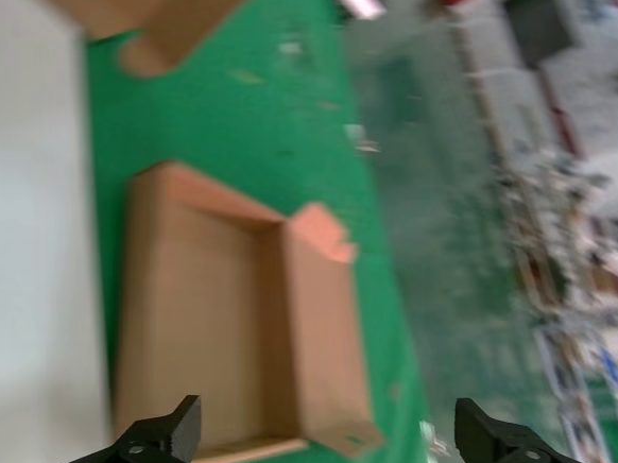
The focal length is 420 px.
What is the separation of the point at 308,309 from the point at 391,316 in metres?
0.29

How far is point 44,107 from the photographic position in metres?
0.33

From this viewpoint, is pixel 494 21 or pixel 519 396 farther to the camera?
pixel 494 21

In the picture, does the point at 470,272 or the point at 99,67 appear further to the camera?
the point at 470,272

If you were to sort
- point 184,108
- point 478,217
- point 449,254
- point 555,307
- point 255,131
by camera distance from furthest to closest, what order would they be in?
point 555,307, point 478,217, point 449,254, point 255,131, point 184,108

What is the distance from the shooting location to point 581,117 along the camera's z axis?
19.469 ft

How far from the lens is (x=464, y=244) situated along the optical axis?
4135 millimetres

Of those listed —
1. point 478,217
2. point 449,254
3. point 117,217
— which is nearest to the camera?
point 117,217

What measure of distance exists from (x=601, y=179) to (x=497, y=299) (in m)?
2.70

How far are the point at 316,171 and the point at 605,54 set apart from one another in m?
7.17

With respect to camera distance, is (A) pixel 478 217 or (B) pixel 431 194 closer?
(B) pixel 431 194

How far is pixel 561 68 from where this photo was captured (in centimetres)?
621.6

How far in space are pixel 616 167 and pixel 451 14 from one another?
12.346ft

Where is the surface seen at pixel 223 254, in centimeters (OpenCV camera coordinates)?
(-9.2, 2.5, 44.5)

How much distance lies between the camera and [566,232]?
18.233ft

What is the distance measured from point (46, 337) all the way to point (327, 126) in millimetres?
601

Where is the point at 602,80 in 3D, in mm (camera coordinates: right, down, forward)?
(4152, -2141, 5898)

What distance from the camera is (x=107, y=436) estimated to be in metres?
0.29

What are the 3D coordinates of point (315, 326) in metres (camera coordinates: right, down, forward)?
(0.008, 0.115, 0.501)

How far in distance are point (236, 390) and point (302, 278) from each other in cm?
14.6

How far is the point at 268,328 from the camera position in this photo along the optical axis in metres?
0.45

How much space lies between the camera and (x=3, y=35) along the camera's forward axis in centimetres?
32.5

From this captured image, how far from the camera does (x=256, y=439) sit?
0.40m
